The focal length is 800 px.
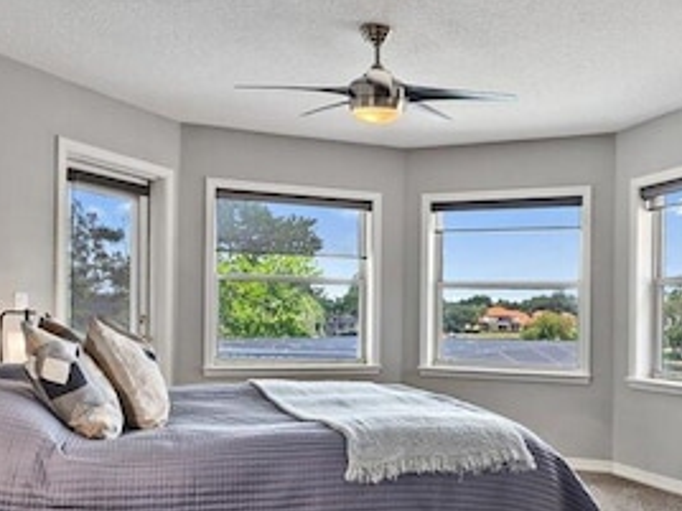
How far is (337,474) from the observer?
2.45 metres

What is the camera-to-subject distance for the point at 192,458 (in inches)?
93.8

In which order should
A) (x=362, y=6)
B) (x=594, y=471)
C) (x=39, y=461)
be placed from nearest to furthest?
(x=39, y=461)
(x=362, y=6)
(x=594, y=471)

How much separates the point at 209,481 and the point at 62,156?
9.74 ft

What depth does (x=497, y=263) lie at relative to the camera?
6.01 meters

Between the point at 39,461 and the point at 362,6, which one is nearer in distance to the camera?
the point at 39,461

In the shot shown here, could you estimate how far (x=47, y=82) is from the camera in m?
4.74

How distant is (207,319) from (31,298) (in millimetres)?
1425

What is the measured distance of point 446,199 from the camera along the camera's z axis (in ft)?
20.1

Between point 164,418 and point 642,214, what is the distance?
3707 mm

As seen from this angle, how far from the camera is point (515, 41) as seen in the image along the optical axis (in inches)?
153

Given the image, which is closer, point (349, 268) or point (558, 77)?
point (558, 77)

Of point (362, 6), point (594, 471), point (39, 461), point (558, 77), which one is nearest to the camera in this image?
point (39, 461)

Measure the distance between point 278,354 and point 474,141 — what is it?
7.06 feet

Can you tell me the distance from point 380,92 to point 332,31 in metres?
0.59

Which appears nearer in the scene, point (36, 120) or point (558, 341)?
point (36, 120)

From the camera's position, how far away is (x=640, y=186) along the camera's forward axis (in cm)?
530

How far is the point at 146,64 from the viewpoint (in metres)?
4.51

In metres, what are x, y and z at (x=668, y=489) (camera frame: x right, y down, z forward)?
(2.09, 1.50, 4.82)

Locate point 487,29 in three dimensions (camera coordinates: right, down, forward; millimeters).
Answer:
(697, -1053, 3753)

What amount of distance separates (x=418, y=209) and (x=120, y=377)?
3705 millimetres

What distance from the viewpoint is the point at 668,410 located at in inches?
194

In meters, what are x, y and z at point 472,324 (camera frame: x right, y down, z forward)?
(1.02, 0.53, 6.05)
